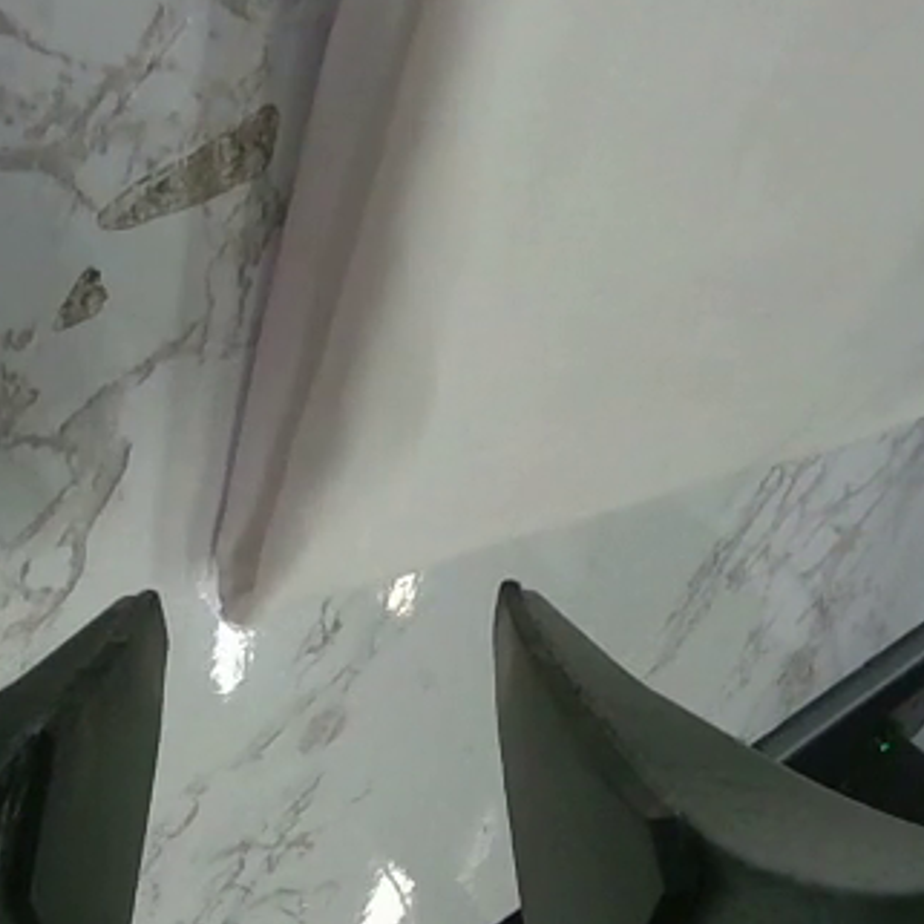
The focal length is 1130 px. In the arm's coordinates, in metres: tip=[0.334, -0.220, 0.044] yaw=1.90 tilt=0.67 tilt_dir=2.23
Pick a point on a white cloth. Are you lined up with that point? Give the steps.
White cloth: at (738, 90)
Spot straight below the gripper: (188, 480)
Gap right in the image ≈ 0.090 m
Gap up in the image ≈ 0.045 m
Image right, in the arm's axes = (cos(yaw), sin(yaw)) = (cos(1.90), sin(1.90)) = (-0.323, 0.946)
Image up, in the arm's axes = (-sin(yaw), cos(yaw)) = (-0.946, -0.323)
Move = gap right × image right + gap up × image up = 0.090 × (-0.323, 0.946) + 0.045 × (-0.946, -0.323) = (-0.072, 0.071) m
Goal = tip + move = (0.334, -0.220) + (-0.072, 0.071) = (0.262, -0.149) m
Distance to move = √((-0.072)² + 0.071²) = 0.101 m
Lined up (within 0.02 m)? 0.101 ≥ 0.02, so no
